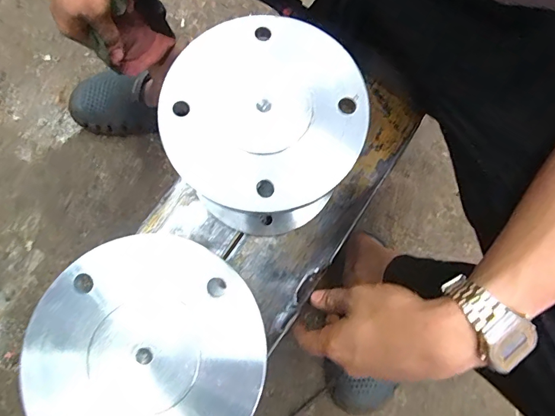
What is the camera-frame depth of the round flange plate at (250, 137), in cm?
33.3
